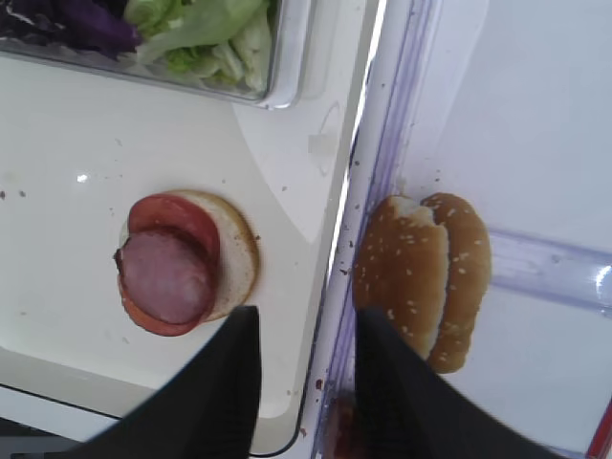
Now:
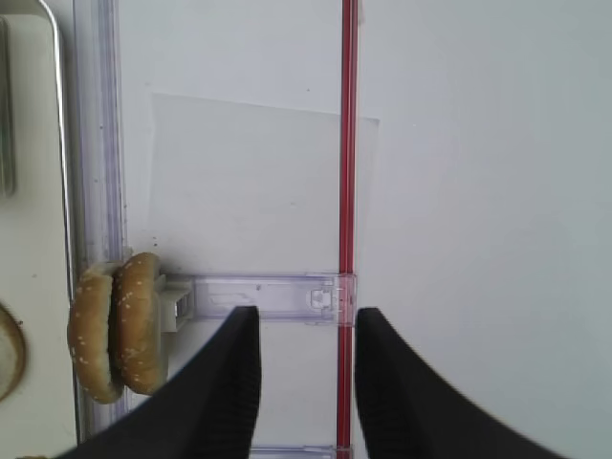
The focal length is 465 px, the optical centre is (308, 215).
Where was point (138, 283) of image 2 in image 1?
[475, 242]
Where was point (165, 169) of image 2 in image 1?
[480, 84]
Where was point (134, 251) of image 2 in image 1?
[407, 183]
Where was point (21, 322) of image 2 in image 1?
[258, 238]
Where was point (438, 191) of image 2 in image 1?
out of view
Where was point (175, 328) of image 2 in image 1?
hidden
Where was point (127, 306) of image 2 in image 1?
[461, 270]
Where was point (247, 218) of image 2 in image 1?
[572, 169]
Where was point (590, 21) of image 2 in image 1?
out of view
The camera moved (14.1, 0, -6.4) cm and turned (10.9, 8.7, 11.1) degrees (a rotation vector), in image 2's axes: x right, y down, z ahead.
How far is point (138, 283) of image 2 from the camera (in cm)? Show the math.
In image 1: (475, 242)
Lens distortion: small
Without the rotation = (475, 242) rotated by (-10.9, -8.7, -11.1) degrees = (412, 304)
Parallax in x = 412 - 138 = 274 px
Pixels from centre = 412 - 308 = 104 px
Depth = (focal length * move right - pixels from centre * move ahead) / parallax = (465 * 14.1 - 104 * (-6.4)) / 274 = (6556.5 - (-665.6)) / 274 = 7222.1 / 274 = 26.4 cm
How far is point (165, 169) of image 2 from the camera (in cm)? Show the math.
In image 1: (480, 84)
Lens distortion: small
Without the rotation = (480, 84) rotated by (-10.9, -8.7, -11.1) degrees = (381, 157)
Parallax in x = 381 - 165 = 216 px
Pixels from centre = 381 - 308 = 73 px
Depth = (focal length * move right - pixels from centre * move ahead) / parallax = (465 * 14.1 - 73 * (-6.4)) / 216 = (6556.5 - (-467.2)) / 216 = 7023.7 / 216 = 32.5 cm
